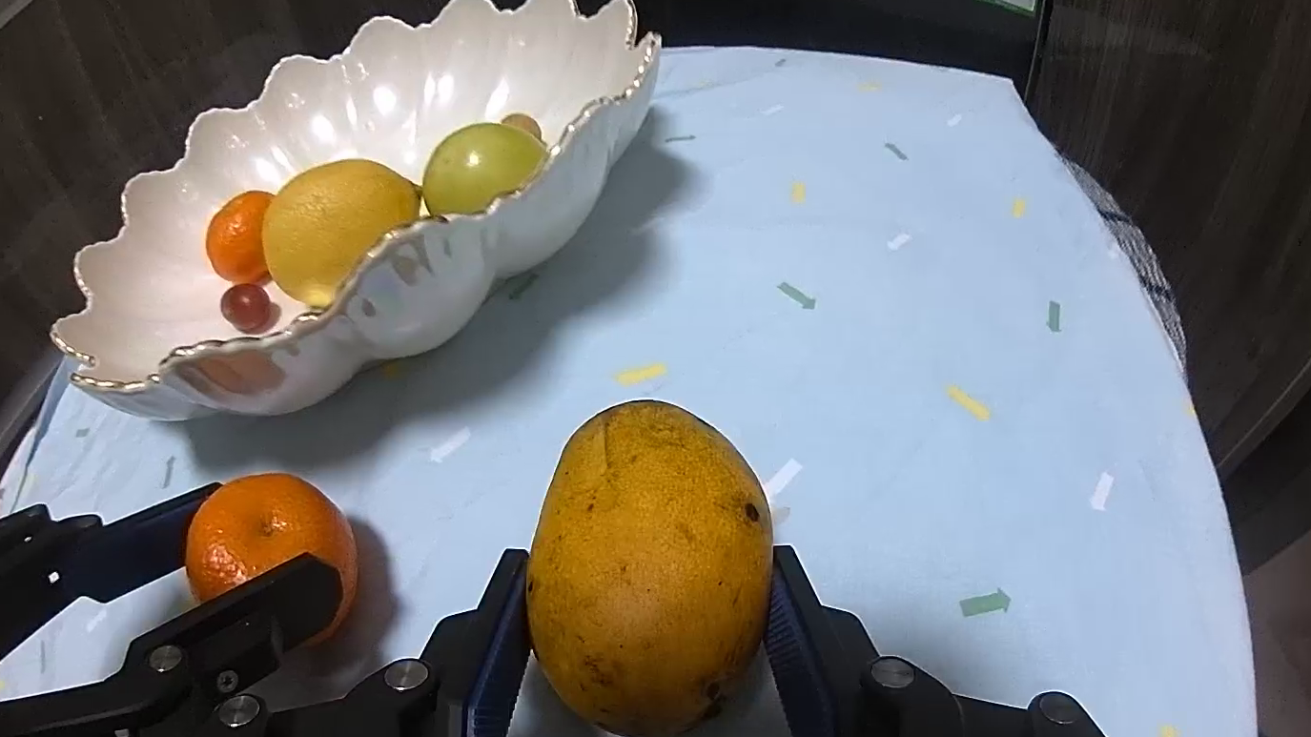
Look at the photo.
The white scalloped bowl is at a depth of 18.3 cm.
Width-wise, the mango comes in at 4.5 cm.
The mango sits 9.8 cm from the camera.
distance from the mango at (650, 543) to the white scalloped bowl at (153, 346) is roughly 23.1 cm
